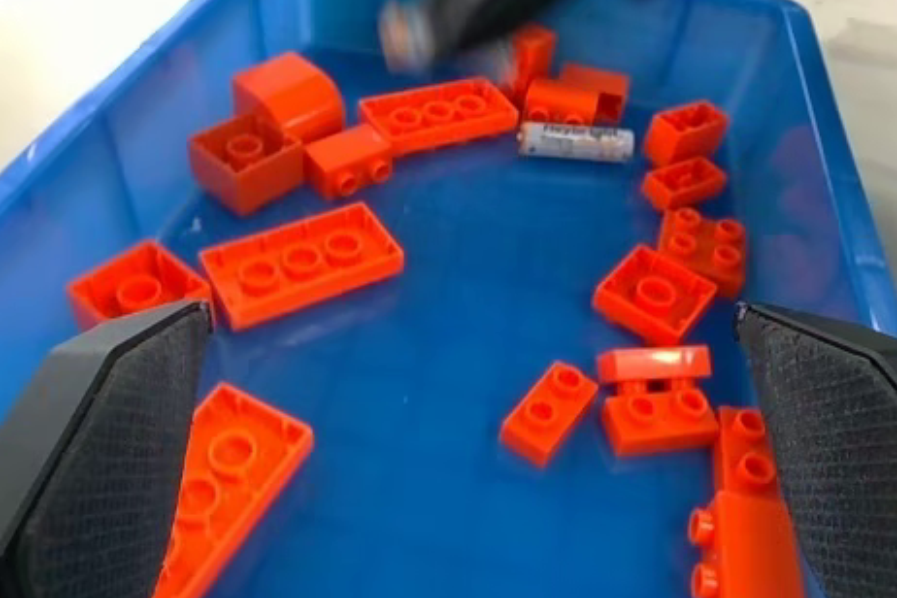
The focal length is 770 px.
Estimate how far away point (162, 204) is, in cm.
26.3
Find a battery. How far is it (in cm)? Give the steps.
Location: (562, 140)
Edges: (518, 137), (634, 147)
Size in the image = √((634 − 518)² + (147 − 137)²) = 116 px
Actual size ≈ 4.7 cm
Depth = focal length × actual size / size in the image = 770 × 4.7 / 116 = 31.2 cm
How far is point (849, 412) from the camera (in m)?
0.08
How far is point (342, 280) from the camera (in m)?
0.24
